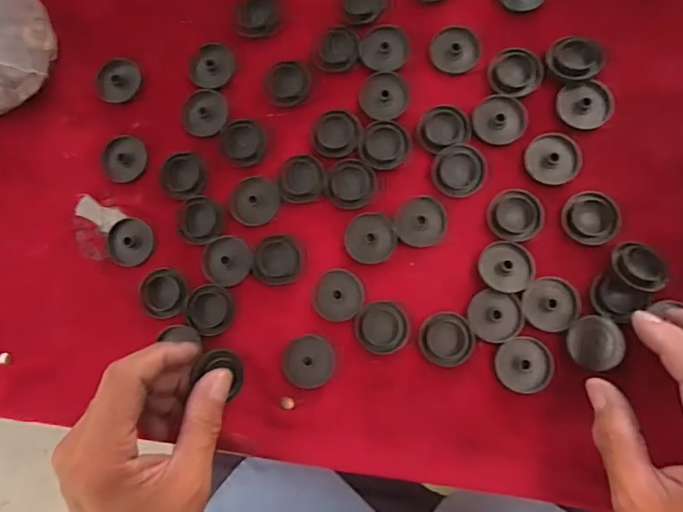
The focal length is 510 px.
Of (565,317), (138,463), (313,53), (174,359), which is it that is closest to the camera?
(138,463)

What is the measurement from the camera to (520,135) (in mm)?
336

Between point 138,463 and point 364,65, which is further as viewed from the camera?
point 364,65

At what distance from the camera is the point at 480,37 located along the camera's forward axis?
0.350 m

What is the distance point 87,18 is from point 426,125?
261 mm

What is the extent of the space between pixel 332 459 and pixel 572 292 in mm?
181

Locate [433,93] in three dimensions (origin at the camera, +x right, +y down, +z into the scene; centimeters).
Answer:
(6.2, -10.9, 34.7)

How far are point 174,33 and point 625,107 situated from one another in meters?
0.315

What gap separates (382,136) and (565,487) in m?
0.243

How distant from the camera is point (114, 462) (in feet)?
0.795

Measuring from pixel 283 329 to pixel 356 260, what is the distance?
65mm

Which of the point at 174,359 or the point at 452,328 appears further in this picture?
the point at 452,328

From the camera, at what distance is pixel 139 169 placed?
349 mm

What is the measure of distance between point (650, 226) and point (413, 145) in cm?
15.6

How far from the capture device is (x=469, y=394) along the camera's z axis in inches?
12.69

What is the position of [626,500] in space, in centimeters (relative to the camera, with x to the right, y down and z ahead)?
(14.2, 12.2, 26.1)

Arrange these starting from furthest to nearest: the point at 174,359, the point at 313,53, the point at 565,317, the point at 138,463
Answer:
the point at 313,53, the point at 565,317, the point at 174,359, the point at 138,463

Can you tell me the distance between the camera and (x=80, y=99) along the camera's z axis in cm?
35.7

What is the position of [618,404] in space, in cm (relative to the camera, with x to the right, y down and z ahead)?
(14.6, 7.9, 27.7)

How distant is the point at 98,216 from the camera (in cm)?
35.0

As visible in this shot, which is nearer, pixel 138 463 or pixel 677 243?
pixel 138 463

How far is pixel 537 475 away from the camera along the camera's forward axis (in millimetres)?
312

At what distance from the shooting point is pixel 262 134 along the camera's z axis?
1.131ft
